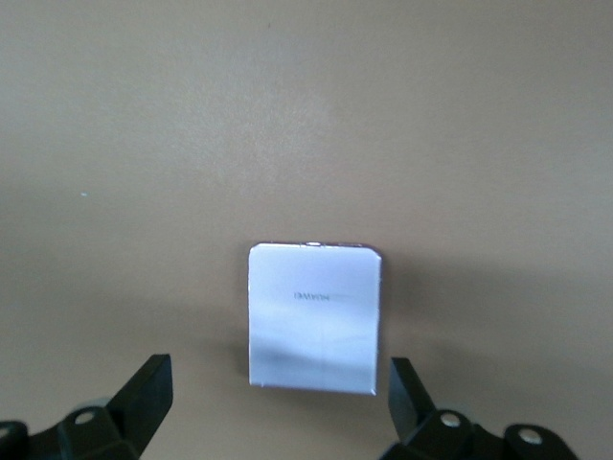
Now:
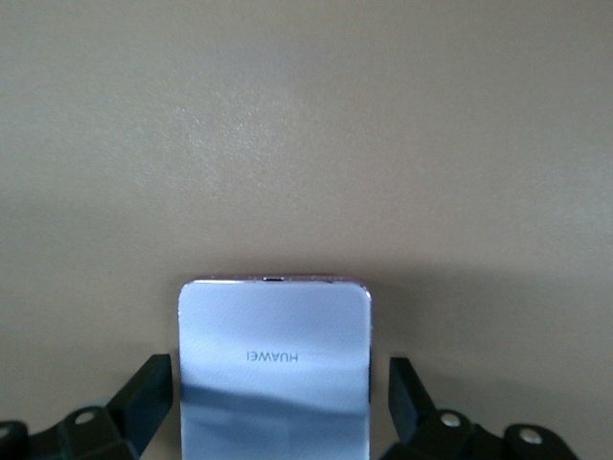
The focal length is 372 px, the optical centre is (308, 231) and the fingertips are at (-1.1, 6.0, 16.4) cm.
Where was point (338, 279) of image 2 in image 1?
[358, 245]
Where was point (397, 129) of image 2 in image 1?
[408, 126]
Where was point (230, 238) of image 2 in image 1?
[283, 215]
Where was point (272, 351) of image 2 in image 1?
[311, 294]
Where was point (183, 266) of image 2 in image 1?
[249, 234]
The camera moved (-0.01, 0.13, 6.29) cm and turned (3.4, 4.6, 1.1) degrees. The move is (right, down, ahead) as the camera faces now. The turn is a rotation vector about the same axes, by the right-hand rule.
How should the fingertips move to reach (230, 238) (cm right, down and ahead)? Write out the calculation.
Same point in image 1: (283, 215)
Lens distortion: small
Corrected for the turn = (283, 215) rotated by (-3.4, -4.6, -1.1) degrees = (253, 238)
Disparity in x = 253 - 230 = 23 px
Pixels from centre = 253 - 308 = -55 px
Depth = (focal length · move right - pixels from centre · move ahead) / disparity = (372 · (-0.01) - (-55) · 6.29) / 23 = (-3.72 - (-345.95)) / 23 = 342.23 / 23 = 14.9 cm
Right of the camera = (x - centre x) · depth / focal length = (230 - 308) · 14.9 / 372 = -3.1 cm
Down from the camera = (y - centre y) · depth / focal length = (238 - 231) · 14.9 / 372 = 0.3 cm
From the fingertips = (right, down, depth) - fingertips = (-3.1, 0.3, 14.9) - (-1.1, 6.0, 16.4) = (-2.0, -5.7, -1.5) cm
Would closing now pinch that exact spot? no
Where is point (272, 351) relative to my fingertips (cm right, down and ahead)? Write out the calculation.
Same point in image 1: (311, 294)
Lens distortion: small
Corrected for the turn = (311, 294) rotated by (-3.4, -4.6, -1.1) degrees = (282, 317)
Disparity in y = 317 - 351 = -34 px
Pixels from centre = 317 - 231 = 86 px
Depth = (focal length · move down - pixels from centre · move ahead) / disparity = (372 · 0.13 - 86 · 6.29) / (-34) = (48.36 - 540.94) / (-34) = -492.58 / (-34) = 14.5 cm
Right of the camera = (x - centre x) · depth / focal length = (272 - 308) · 14.5 / 372 = -1.4 cm
Down from the camera = (y - centre y) · depth / focal length = (351 - 231) · 14.5 / 372 = 4.7 cm
From the fingertips = (right, down, depth) - fingertips = (-1.4, 4.7, 14.5) - (-1.1, 6.0, 16.4) = (-0.3, -1.3, -1.9) cm
Would closing now pinch that exact spot? maybe
